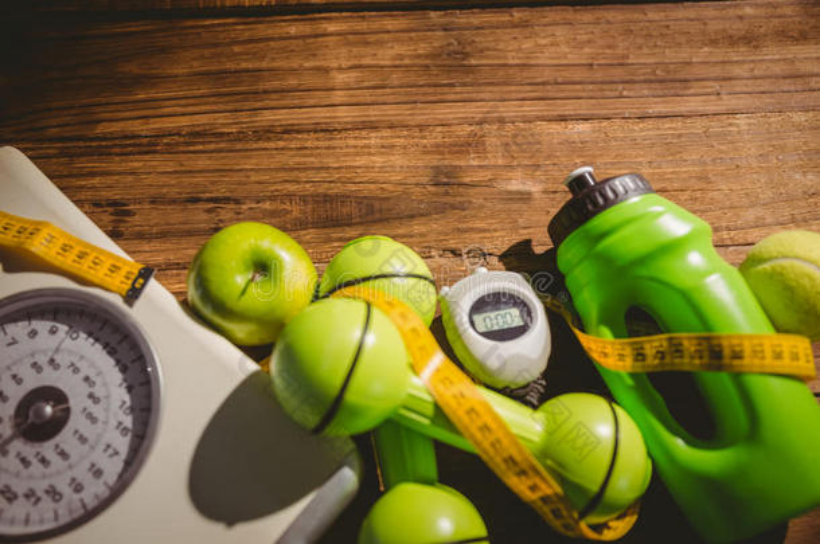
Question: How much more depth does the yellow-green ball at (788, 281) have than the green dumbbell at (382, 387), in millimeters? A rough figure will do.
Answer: About 38 mm

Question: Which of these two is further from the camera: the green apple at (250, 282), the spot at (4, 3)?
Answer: The spot at (4, 3)

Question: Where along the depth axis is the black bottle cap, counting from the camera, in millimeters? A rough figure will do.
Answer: About 307 mm

